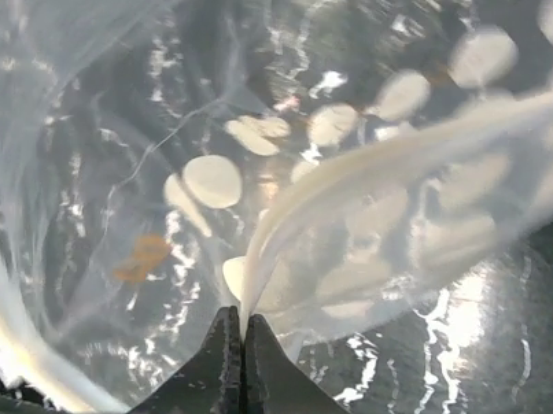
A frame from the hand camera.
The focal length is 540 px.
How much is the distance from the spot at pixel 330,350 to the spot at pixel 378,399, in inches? ~1.9 in
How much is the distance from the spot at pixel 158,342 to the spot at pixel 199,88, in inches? ~7.8 in
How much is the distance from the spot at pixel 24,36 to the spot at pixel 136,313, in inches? ~8.6 in
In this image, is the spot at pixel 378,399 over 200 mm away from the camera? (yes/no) yes
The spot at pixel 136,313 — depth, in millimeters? 413 mm, roughly.
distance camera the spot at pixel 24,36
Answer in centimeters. It's about 38.3 cm away.
